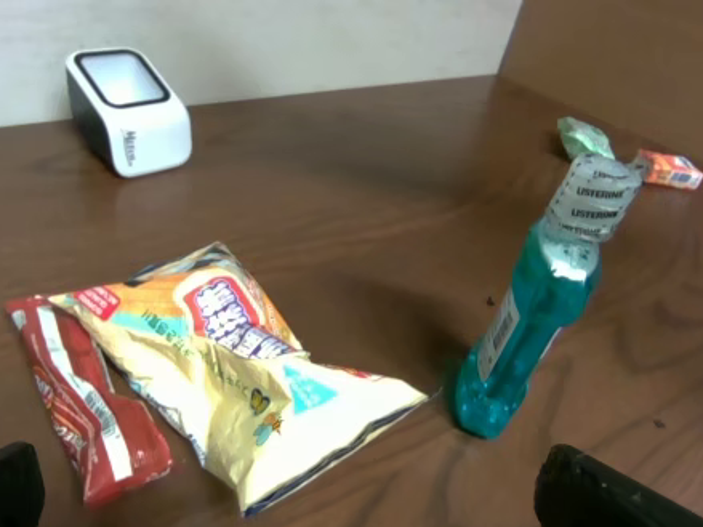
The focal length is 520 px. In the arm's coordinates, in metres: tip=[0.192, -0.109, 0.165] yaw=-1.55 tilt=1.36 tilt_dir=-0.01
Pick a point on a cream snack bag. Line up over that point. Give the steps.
Cream snack bag: at (276, 414)
Going straight down, the gripper lands: below the image
Error right in the image ≈ 0.012 m
Error up in the image ≈ 0.101 m
Image right, in the arm's axes = (cos(yaw), sin(yaw)) = (cos(-1.55), sin(-1.55)) = (0.021, -1.000)
Image up, in the arm's axes = (-sin(yaw), cos(yaw)) = (1.000, 0.021)
Move = error right × image right + error up × image up = 0.012 × (0.021, -1.000) + 0.101 × (1.000, 0.021) = (0.101, -0.010) m
New position = tip + move = (0.192, -0.109) + (0.101, -0.010) = (0.293, -0.119) m
Distance to move = √(0.101² + (-0.010)²) = 0.101 m
Lined up before moving (within 0.02 m)? 0.101 ≥ 0.02, so no
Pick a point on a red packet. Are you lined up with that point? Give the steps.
Red packet: at (112, 441)
Going straight down, the gripper lands: below the image
Error right in the image ≈ -0.066 m
Error up in the image ≈ 0.100 m
Image right, in the arm's axes = (cos(yaw), sin(yaw)) = (cos(-1.55), sin(-1.55)) = (0.021, -1.000)
Image up, in the arm's axes = (-sin(yaw), cos(yaw)) = (1.000, 0.021)
Move = error right × image right + error up × image up = -0.066 × (0.021, -1.000) + 0.100 × (1.000, 0.021) = (0.099, 0.068) m
New position = tip + move = (0.192, -0.109) + (0.099, 0.068) = (0.291, -0.041) m
Distance to move = √(0.099² + 0.068²) = 0.120 m
Lined up (within 0.02 m)? 0.120 ≥ 0.02, so no
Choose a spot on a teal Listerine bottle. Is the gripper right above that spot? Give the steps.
Teal Listerine bottle: at (558, 271)
Going straight down, the gripper lands: below the image
Error right in the image ≈ 0.140 m
Error up in the image ≈ 0.150 m
Image right, in the arm's axes = (cos(yaw), sin(yaw)) = (cos(-1.55), sin(-1.55)) = (0.021, -1.000)
Image up, in the arm's axes = (-sin(yaw), cos(yaw)) = (1.000, 0.021)
Move = error right × image right + error up × image up = 0.140 × (0.021, -1.000) + 0.150 × (1.000, 0.021) = (0.153, -0.137) m
New position = tip + move = (0.192, -0.109) + (0.153, -0.137) = (0.345, -0.246) m
Distance to move = √(0.153² + (-0.137)²) = 0.205 m
Lined up (within 0.02 m)? 0.205 ≥ 0.02, so no
